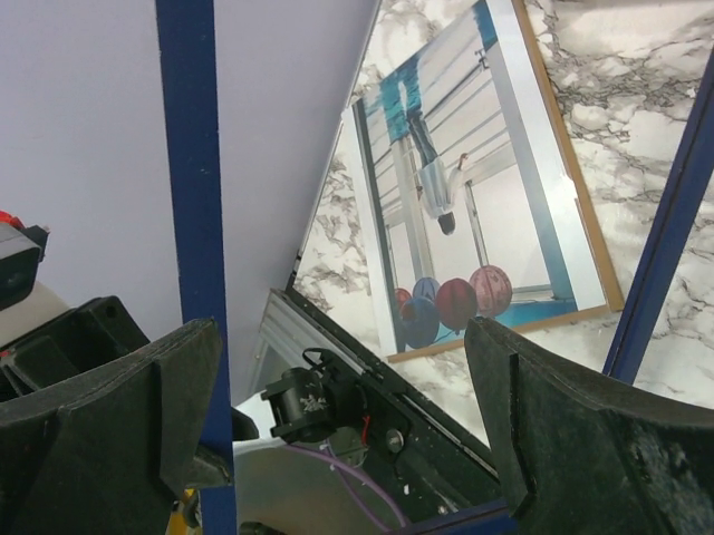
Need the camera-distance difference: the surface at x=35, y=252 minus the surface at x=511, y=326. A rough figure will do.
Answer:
-10 inches
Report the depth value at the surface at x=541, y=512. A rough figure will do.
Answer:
4 inches
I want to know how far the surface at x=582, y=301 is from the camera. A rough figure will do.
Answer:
17 inches
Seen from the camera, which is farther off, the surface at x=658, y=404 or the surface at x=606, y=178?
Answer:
the surface at x=606, y=178
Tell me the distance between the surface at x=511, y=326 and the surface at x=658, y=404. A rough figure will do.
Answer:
17 inches
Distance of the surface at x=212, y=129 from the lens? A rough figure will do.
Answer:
7 inches
